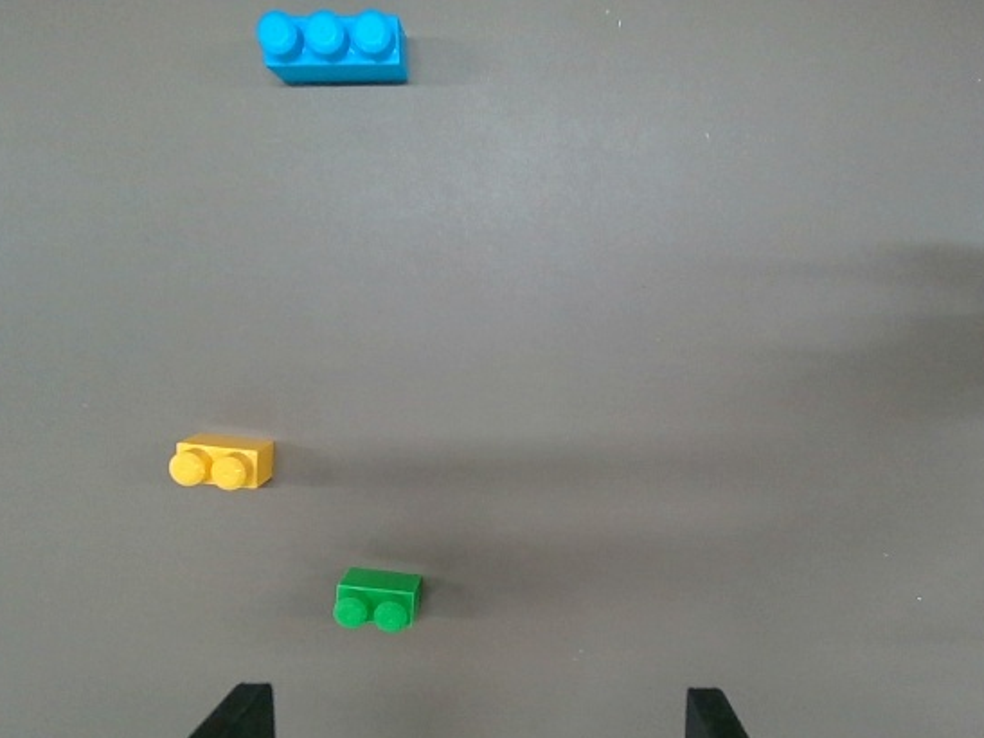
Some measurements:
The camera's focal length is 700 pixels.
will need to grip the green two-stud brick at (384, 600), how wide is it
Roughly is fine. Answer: Approximately 2 in
